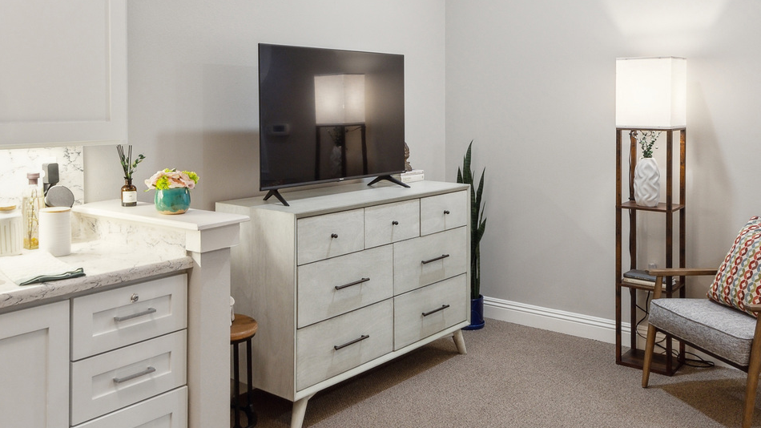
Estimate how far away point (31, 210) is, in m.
2.527
